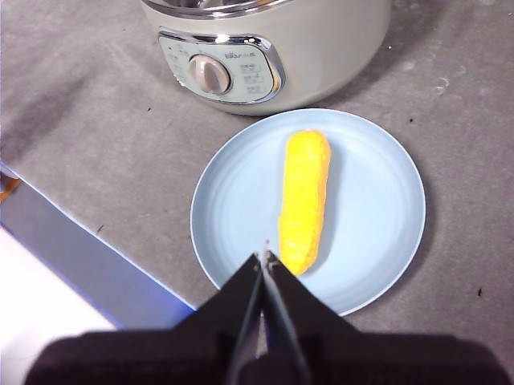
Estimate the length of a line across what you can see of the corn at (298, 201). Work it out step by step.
Real span ≈ 3.5 cm
Opposite edges: (282, 200), (324, 204)
Apparent span = √((324 − 282)² + (204 − 200)²) = 42 px
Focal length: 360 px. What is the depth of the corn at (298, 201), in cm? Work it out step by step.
Depth = focal length × real span ÷ apparent span = 360 × 3.5 ÷ 42 = 30.0 cm
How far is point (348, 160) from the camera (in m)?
0.34
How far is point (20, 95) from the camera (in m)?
0.52
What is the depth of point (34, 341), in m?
0.36
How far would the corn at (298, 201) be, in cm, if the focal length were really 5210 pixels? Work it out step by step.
Depth = focal length × real span ÷ apparent span = 5210 × 3.5 ÷ 42 = 434.2 cm
